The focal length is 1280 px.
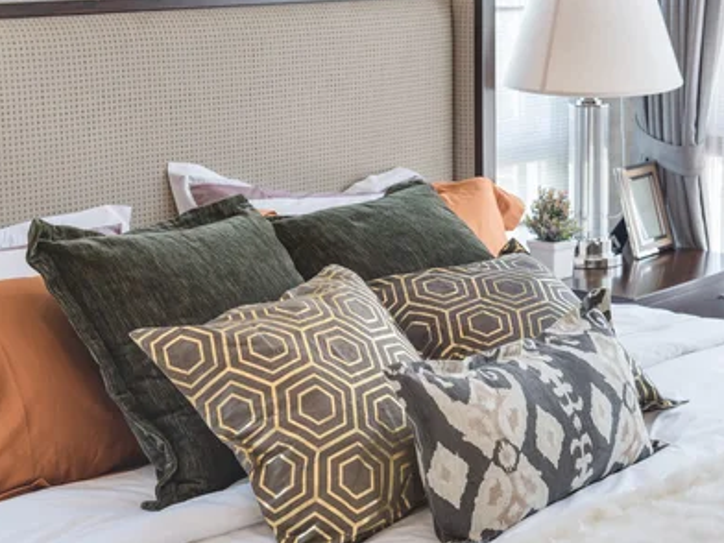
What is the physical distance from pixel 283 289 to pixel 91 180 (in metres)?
0.62

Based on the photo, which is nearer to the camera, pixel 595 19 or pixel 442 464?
pixel 442 464

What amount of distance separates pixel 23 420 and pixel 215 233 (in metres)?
0.46

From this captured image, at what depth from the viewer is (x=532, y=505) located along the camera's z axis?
1845 millimetres

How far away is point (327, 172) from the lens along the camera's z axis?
10.1 feet

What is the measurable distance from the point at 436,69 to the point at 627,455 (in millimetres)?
1530

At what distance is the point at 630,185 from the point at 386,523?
6.75 feet

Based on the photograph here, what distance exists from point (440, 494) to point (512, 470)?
0.38 feet

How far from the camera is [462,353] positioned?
222cm

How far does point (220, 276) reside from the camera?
2.13m

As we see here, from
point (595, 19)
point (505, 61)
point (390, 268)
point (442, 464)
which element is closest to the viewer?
point (442, 464)

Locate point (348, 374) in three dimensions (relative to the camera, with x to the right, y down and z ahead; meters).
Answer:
(-0.02, 0.15, 1.92)

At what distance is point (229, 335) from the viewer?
6.27 feet

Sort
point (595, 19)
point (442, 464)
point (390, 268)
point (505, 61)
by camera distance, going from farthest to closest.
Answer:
point (505, 61) > point (595, 19) > point (390, 268) > point (442, 464)

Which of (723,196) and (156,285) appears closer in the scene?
(156,285)

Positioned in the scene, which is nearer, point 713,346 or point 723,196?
point 713,346

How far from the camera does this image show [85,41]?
102 inches

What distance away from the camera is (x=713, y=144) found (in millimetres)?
3818

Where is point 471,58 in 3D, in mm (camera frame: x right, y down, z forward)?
(283, -550, 3309)

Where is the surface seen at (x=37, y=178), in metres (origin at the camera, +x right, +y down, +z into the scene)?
(-0.64, -0.18, 2.54)

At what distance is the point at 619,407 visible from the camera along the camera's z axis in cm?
201

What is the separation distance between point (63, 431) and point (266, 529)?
39 centimetres

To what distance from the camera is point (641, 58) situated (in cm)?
315
